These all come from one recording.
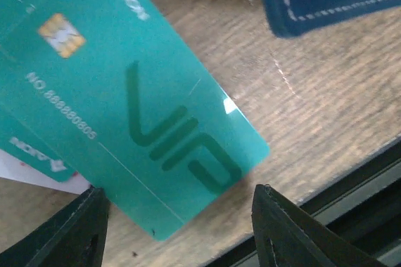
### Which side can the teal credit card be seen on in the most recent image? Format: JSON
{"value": "left"}

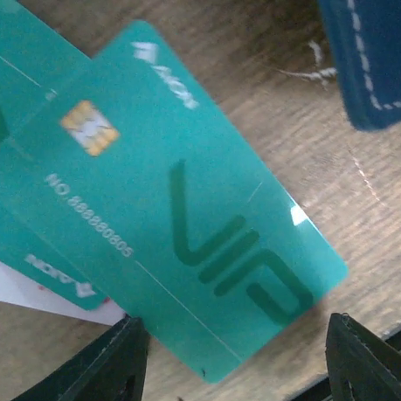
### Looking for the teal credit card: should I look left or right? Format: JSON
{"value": "left"}

